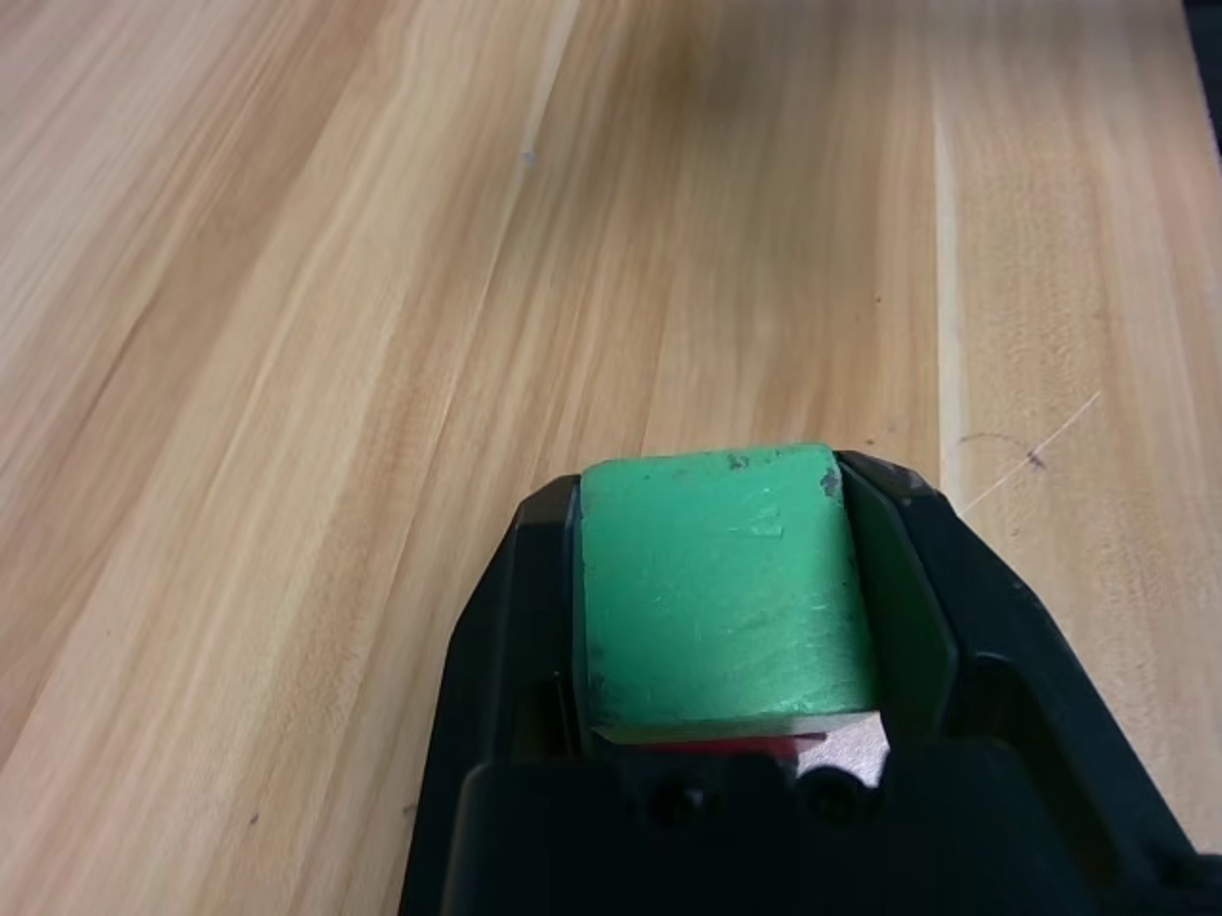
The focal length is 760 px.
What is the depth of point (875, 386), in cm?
21.5
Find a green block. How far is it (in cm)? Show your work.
Pixel: (718, 596)
Edge pixels: (707, 452), (730, 736)
Apparent size = √((730 - 707)² + (736 - 452)²) = 285 px
True size ≈ 4.6 cm
Depth = focal length × true size / apparent size = 760 × 4.6 / 285 = 12.3 cm
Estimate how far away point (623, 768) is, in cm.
6.2
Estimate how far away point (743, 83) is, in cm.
26.9
